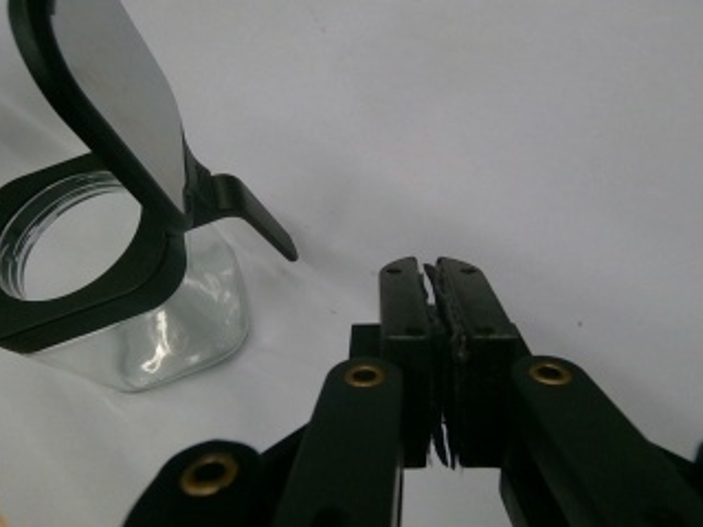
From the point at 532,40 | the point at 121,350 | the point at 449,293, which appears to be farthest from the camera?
the point at 532,40

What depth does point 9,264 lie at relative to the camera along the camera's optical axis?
18.5 cm

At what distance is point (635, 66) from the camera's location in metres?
0.264

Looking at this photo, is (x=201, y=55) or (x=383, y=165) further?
(x=201, y=55)

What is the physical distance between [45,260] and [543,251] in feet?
0.906

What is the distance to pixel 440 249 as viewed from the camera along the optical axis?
235 mm

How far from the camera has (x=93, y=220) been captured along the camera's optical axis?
29.3cm

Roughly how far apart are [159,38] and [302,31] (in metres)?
0.113

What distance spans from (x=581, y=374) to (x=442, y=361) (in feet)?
0.076

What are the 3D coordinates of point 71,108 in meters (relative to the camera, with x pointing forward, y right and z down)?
(0.106, -0.060, -0.033)

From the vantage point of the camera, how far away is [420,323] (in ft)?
0.271

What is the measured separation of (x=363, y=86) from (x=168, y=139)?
0.555 feet

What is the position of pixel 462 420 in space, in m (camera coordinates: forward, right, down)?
(0.077, 0.018, 0.026)

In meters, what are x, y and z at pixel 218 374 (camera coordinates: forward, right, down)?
(0.230, -0.062, 0.052)

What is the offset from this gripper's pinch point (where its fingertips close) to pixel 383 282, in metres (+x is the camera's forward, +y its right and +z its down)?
(-0.010, -0.010, -0.005)

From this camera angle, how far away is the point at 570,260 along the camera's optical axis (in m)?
0.218

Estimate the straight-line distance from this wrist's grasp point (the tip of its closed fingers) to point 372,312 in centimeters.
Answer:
11.7

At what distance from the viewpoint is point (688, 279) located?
0.202 m

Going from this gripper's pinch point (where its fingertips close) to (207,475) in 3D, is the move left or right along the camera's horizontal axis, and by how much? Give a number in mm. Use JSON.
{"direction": "left", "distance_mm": 34}

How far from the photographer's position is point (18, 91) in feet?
1.201

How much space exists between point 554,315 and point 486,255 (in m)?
0.042

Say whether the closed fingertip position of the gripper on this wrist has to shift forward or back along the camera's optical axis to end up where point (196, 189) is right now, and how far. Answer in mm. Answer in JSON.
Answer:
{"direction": "forward", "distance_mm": 62}

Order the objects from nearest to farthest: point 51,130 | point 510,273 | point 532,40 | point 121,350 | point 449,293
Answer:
point 449,293 → point 510,273 → point 121,350 → point 532,40 → point 51,130

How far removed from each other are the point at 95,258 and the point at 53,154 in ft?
0.321

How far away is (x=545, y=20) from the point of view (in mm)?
295

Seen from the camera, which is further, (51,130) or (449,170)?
(51,130)

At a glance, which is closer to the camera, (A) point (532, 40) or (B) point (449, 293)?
(B) point (449, 293)
